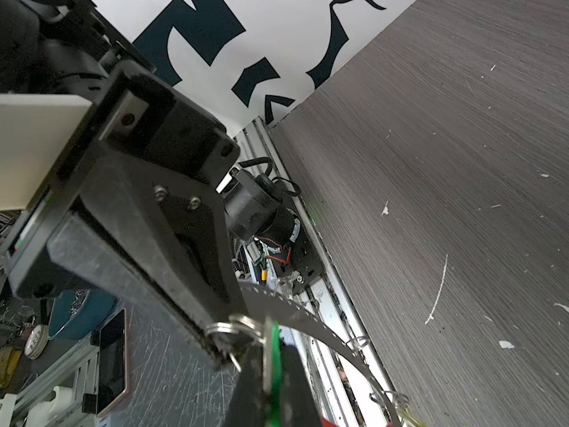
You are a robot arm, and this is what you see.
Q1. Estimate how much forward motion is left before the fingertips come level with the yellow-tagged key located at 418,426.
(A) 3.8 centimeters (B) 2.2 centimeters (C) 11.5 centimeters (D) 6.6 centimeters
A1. (C)

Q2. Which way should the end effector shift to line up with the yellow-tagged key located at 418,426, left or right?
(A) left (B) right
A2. (B)

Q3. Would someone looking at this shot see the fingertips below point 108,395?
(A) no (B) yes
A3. (A)

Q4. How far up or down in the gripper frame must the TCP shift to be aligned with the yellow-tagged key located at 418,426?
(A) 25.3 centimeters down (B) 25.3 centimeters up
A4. (A)

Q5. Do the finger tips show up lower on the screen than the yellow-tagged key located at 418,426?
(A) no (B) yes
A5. (A)

